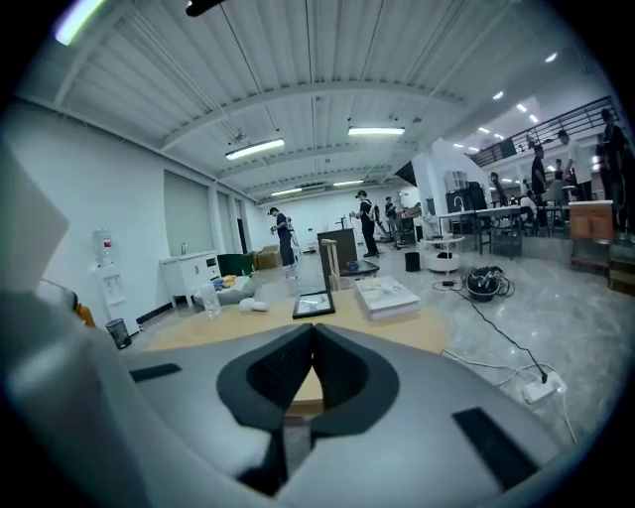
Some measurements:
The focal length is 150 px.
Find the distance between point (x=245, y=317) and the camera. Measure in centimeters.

56.0 cm

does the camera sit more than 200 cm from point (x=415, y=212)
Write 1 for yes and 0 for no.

1

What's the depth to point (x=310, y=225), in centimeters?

493.9 cm

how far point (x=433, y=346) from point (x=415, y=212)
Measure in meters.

5.331 m

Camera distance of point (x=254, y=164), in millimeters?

3384 mm

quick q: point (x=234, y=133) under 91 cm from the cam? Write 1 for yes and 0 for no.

0

